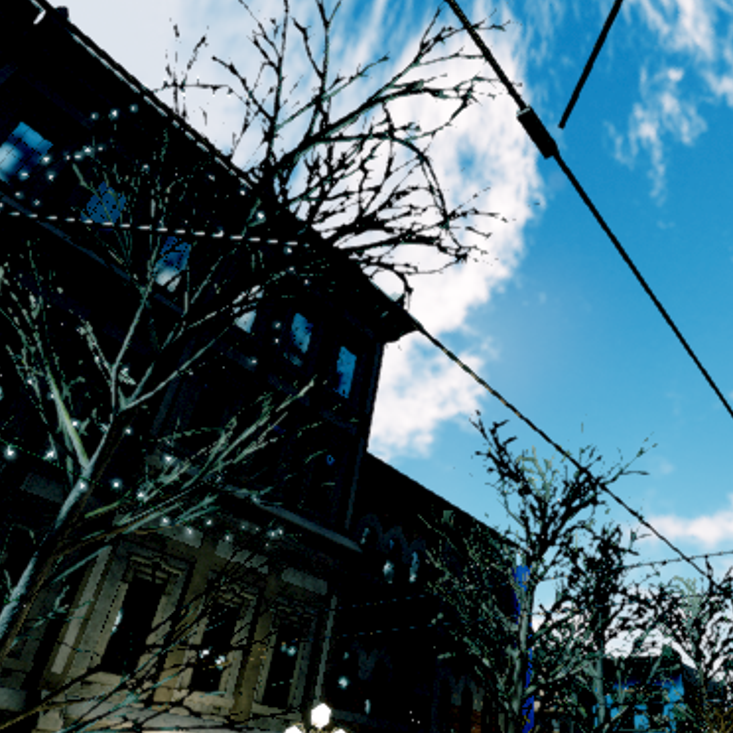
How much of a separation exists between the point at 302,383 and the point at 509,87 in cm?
1307

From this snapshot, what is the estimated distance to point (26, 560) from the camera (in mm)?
10730

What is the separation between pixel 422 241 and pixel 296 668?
9.21 m

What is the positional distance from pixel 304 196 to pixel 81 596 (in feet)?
23.1

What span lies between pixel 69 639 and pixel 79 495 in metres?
4.12

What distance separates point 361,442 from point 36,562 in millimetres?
9679

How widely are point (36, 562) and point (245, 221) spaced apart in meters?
4.10

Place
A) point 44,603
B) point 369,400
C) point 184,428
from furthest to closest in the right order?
point 369,400 → point 184,428 → point 44,603

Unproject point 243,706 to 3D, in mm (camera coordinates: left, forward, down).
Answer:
(1980, 12051, 5849)

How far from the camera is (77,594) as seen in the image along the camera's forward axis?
1062cm

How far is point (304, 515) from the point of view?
1448 cm

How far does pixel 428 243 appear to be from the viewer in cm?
837

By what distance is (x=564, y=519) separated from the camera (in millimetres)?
12794

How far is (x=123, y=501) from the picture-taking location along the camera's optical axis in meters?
8.34

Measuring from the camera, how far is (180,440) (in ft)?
41.8

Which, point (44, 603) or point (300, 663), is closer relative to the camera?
point (44, 603)

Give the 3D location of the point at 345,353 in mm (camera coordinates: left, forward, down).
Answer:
(389, 16988, -429)

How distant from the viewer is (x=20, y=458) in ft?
35.6

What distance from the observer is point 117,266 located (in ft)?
42.4

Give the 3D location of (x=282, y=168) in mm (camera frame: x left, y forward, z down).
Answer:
(875, 7144, -2252)

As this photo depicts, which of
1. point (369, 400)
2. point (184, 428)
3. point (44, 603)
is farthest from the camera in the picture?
point (369, 400)

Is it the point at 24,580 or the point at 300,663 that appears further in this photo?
the point at 300,663
